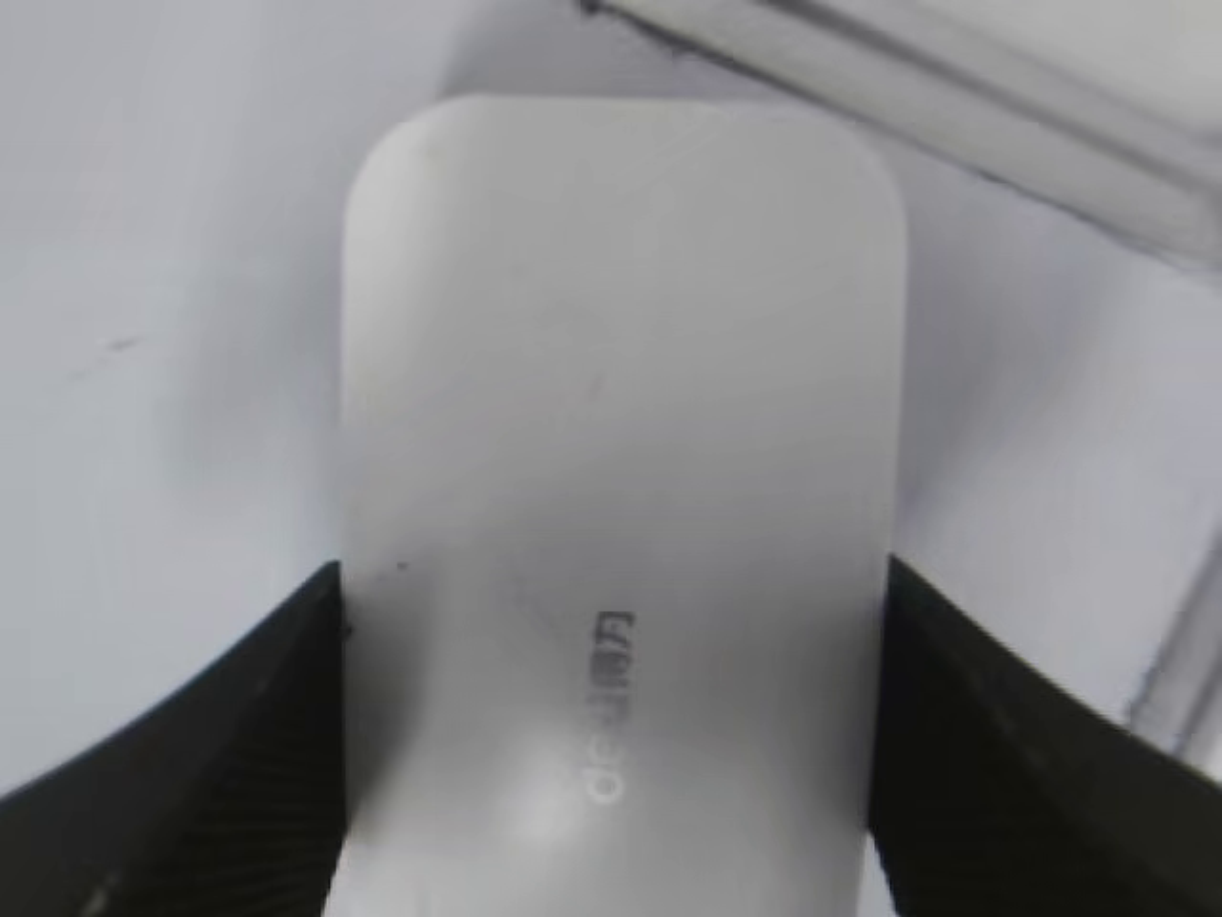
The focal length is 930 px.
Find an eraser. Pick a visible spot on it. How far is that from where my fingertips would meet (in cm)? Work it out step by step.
Where the fingertips would meet: pixel (606, 620), depth ≈ 12.1 cm
Eraser: pixel (621, 480), depth ≈ 10.3 cm
Forward = object depth - fingertip depth = 10.3 - 12.1 = -1.8 cm
Right of the fingertips ≈ 0.2 cm
Down from the fingertips ≈ -1.9 cm
Total distance = √(forward² + right² + down²) = √((-1.8)² + 0.2² + (-1.9)²) = 2.6 cm
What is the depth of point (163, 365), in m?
0.156
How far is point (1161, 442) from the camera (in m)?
0.176
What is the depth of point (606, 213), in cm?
10.0
